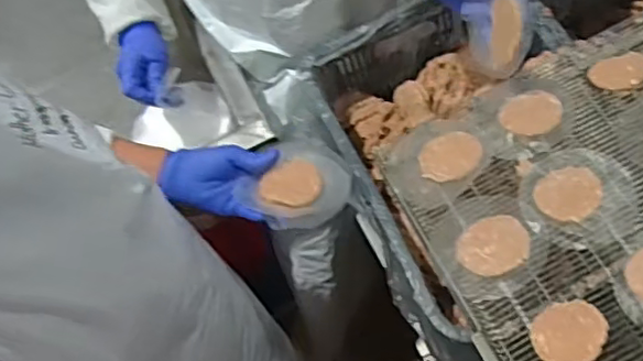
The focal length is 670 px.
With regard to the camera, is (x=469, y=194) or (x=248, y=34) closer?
(x=469, y=194)

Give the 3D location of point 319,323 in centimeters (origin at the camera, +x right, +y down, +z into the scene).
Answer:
(0.2, 26.4, 125.7)

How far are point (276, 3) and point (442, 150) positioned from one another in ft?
1.260

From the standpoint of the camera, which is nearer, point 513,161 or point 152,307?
point 152,307

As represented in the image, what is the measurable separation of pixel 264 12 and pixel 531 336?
2.065ft

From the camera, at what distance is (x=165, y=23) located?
3.419ft

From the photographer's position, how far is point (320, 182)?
0.847 metres

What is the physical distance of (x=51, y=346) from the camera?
0.547m

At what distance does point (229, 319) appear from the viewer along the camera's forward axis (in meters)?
0.791

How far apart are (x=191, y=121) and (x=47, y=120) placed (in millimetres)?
399

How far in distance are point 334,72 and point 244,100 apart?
0.154 meters

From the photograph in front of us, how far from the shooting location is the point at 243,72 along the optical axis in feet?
3.661

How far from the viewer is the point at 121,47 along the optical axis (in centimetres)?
101.3

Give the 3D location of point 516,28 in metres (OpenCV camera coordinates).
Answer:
(0.218, -0.171, 0.727)

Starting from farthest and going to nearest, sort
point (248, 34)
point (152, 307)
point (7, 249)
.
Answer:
1. point (248, 34)
2. point (152, 307)
3. point (7, 249)

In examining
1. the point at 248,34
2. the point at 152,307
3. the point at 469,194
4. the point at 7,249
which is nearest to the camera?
the point at 7,249

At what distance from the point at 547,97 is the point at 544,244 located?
0.652 feet

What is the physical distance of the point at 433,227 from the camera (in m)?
0.713

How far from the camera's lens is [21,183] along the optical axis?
57.4 cm

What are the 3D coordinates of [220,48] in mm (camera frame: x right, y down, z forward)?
(-149, -205, 1110)

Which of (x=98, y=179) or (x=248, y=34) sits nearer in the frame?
(x=98, y=179)

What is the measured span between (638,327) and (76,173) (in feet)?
1.709

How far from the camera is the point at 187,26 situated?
1162 mm
